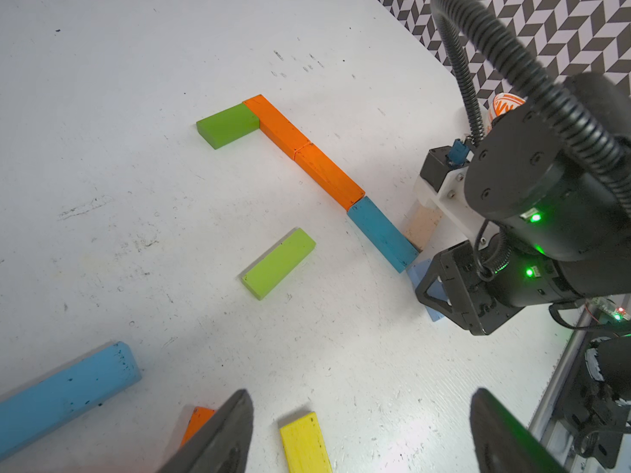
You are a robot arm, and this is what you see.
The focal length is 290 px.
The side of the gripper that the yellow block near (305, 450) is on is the left.
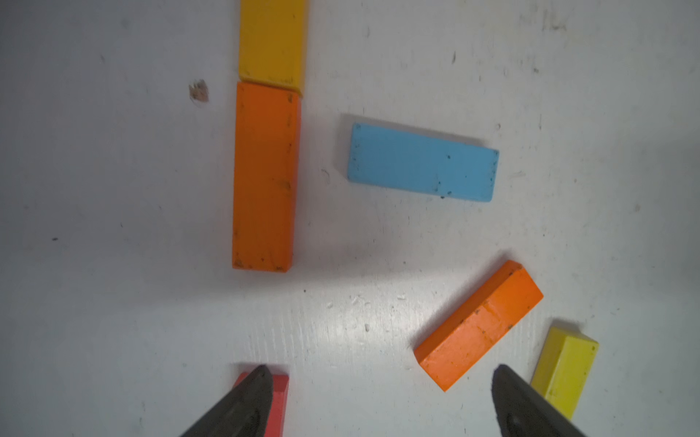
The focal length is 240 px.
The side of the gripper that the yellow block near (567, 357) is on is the right.
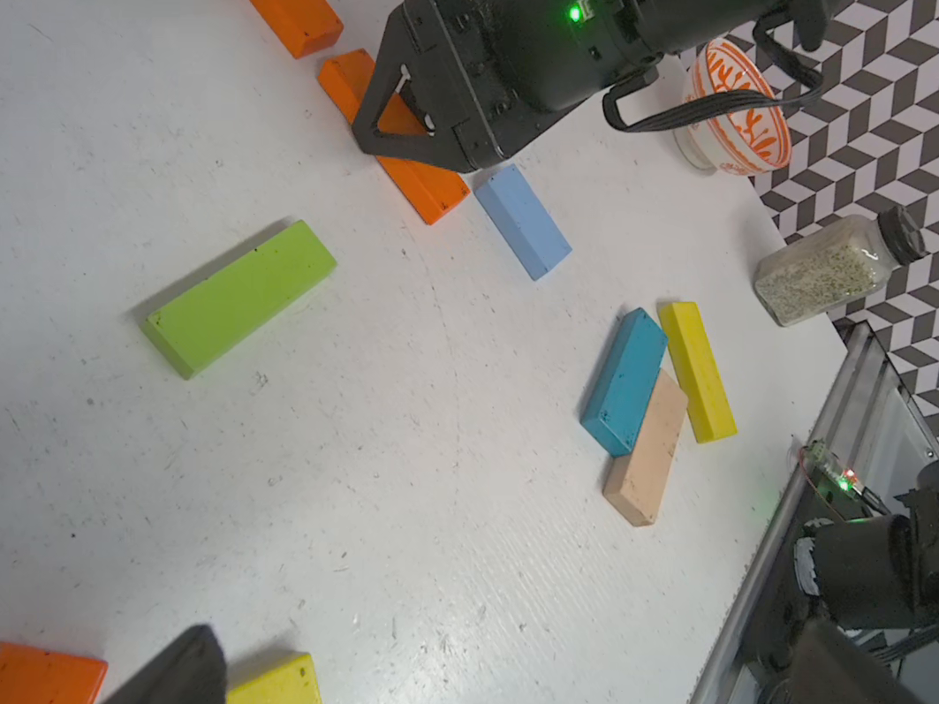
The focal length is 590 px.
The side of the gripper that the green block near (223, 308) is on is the left.
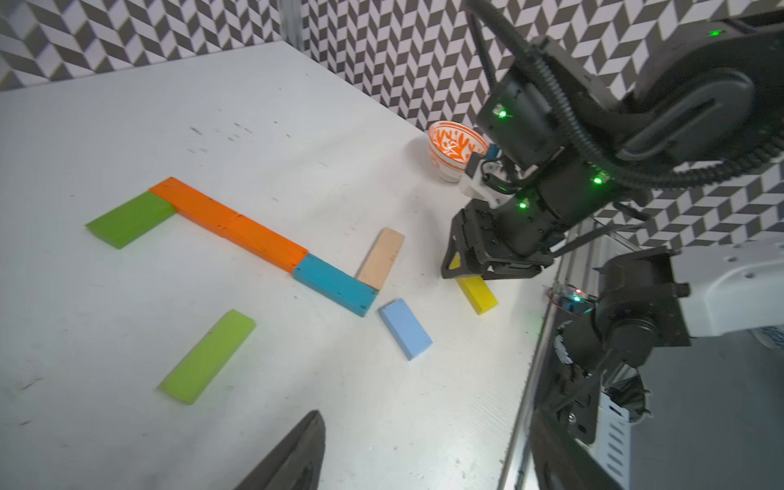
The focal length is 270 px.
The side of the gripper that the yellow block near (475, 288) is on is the right.
